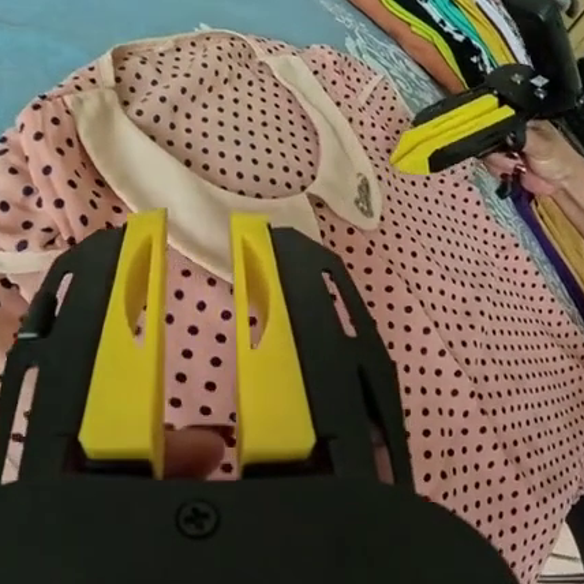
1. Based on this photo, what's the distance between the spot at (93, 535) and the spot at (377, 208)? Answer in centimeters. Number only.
34.9
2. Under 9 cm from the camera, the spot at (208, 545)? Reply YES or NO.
YES
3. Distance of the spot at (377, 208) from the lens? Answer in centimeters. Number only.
35.8
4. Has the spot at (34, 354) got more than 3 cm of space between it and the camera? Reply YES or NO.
YES
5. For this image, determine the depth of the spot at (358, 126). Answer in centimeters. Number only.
40.2
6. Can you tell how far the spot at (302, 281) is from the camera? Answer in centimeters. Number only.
9.9
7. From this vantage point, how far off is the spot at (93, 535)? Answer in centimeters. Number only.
4.5
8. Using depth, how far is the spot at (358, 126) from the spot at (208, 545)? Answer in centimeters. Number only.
42.4
